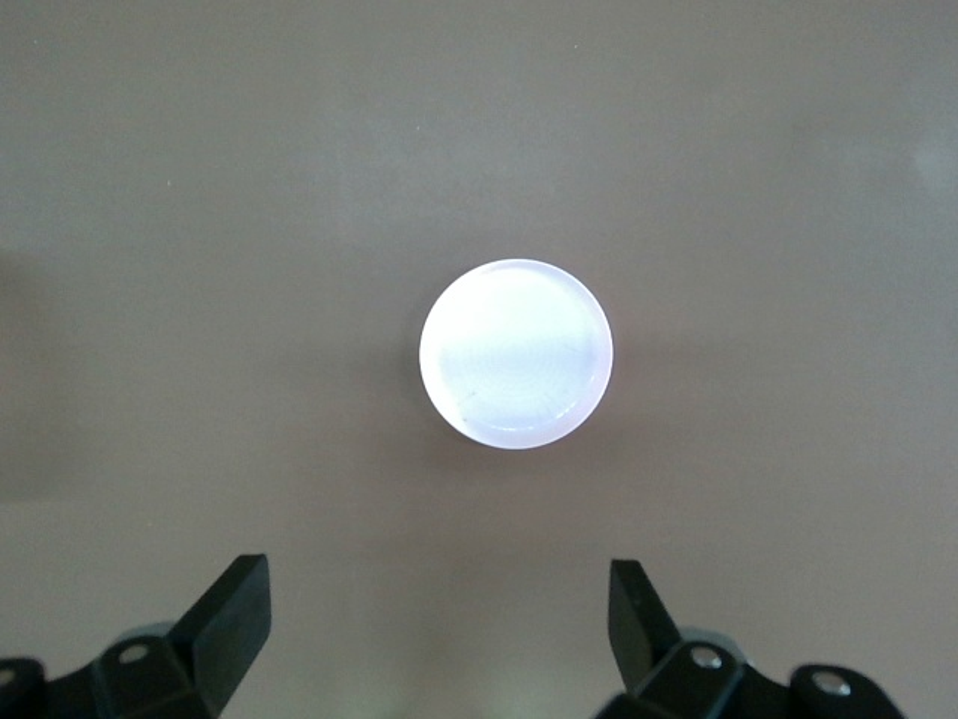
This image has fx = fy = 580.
The lateral correction needed for the pink plate at column 517, row 355 is to the right.
The pink plate at column 517, row 355 is at a depth of twenty-two inches.
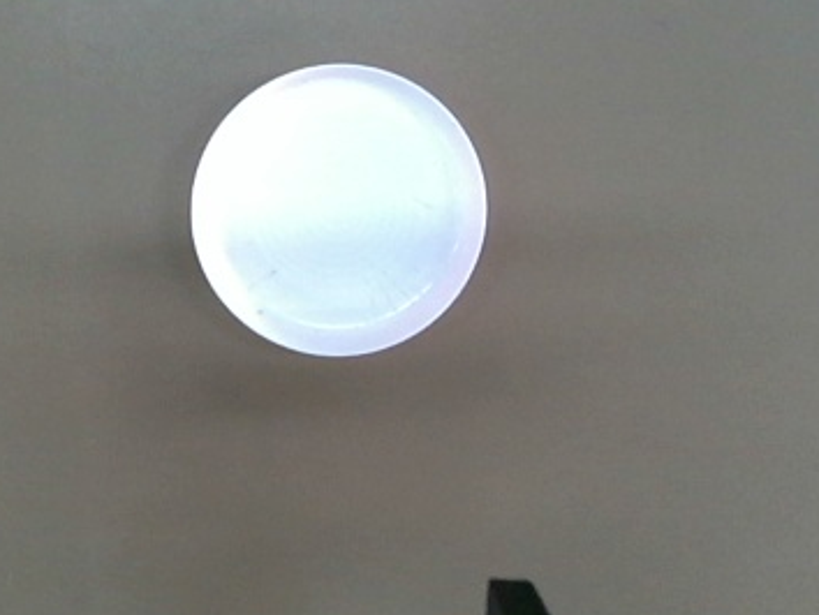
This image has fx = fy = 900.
The lateral correction needed for the white plate at column 338, row 209 is to the right.
The white plate at column 338, row 209 is at a depth of twenty-two inches.
